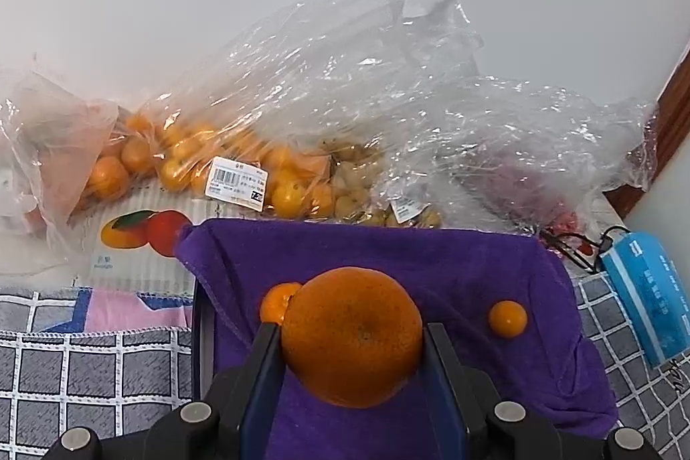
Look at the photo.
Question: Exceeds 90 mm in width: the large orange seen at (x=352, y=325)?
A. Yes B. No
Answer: B

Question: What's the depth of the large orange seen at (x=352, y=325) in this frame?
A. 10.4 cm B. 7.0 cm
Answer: A

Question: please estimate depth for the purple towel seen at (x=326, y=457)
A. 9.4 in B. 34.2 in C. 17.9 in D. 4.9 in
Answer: A

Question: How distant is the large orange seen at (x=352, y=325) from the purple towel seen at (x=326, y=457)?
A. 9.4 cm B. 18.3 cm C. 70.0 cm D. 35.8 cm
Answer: B

